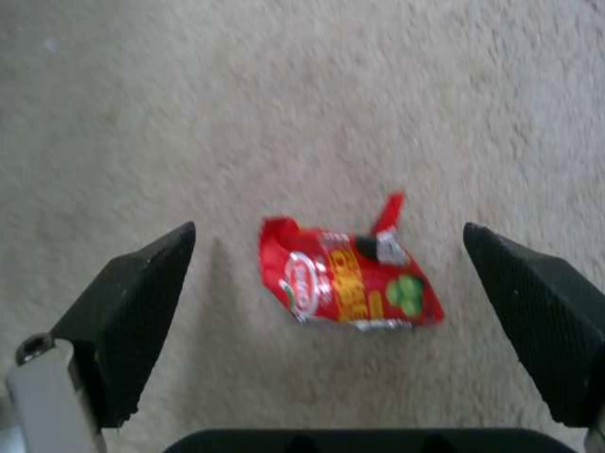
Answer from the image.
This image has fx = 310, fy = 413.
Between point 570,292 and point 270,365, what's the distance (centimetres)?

about 10.2 cm

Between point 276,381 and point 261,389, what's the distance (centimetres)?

about 0.7 cm

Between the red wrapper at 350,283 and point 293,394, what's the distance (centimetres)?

about 4.2 cm

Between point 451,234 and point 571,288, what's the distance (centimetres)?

about 5.9 cm

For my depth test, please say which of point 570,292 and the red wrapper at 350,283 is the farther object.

the red wrapper at 350,283

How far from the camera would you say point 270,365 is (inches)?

about 5.1 in

